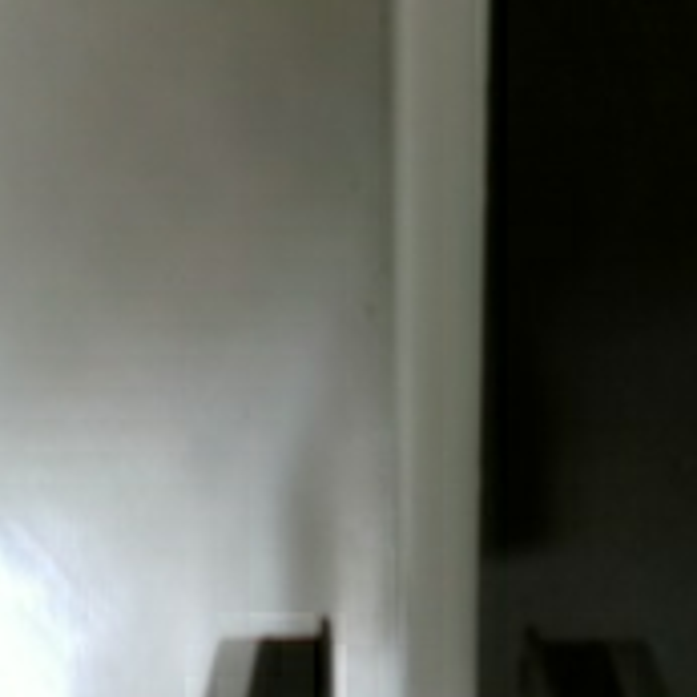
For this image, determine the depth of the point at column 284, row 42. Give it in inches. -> About 3.5 in.
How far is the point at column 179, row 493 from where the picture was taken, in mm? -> It's 103 mm away.
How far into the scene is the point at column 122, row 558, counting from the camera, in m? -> Close to 0.105 m.
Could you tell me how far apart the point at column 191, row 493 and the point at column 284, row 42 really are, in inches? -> roughly 1.7 in
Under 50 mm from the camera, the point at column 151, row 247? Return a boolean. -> False
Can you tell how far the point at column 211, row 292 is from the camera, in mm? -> Maybe 97 mm.
